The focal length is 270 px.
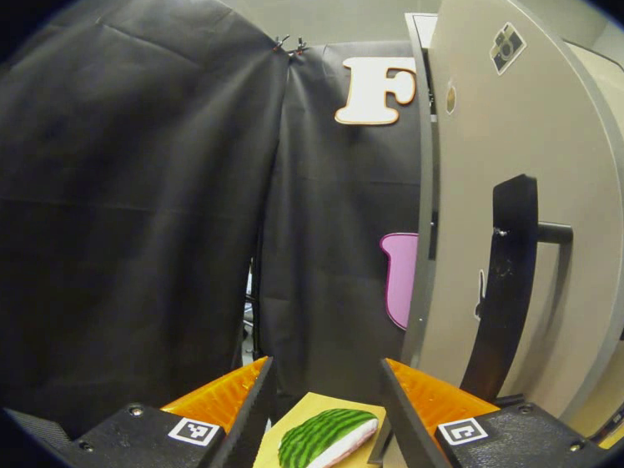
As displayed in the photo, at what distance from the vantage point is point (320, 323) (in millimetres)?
722

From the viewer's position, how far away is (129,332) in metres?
0.367

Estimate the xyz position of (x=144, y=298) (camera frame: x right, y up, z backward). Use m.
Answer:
(-0.305, -0.127, -0.402)

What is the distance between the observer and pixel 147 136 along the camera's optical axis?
38.8 cm

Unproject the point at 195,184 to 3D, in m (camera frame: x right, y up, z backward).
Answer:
(-0.238, 0.115, -0.500)

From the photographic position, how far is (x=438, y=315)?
0.856 feet

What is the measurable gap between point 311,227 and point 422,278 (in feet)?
1.534

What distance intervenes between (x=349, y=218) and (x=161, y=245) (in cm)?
46.1

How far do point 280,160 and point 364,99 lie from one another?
0.316 m

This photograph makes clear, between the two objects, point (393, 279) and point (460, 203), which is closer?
point (460, 203)

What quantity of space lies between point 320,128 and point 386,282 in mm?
536

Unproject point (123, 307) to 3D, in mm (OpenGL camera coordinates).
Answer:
(-332, -138, -363)

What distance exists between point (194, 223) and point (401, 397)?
50.9 cm

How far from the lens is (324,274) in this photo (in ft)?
2.352

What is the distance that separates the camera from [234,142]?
58.8cm

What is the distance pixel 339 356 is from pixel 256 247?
1.410 ft

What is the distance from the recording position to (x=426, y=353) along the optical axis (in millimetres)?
269

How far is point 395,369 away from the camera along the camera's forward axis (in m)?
0.121

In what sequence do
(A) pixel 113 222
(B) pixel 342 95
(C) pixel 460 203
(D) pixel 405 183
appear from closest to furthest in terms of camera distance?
(C) pixel 460 203 < (A) pixel 113 222 < (D) pixel 405 183 < (B) pixel 342 95

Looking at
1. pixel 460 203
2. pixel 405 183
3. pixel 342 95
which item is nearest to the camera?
pixel 460 203

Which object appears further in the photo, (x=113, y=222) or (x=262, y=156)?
(x=262, y=156)

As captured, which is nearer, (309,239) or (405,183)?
(405,183)

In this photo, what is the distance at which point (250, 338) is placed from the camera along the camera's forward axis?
0.714m
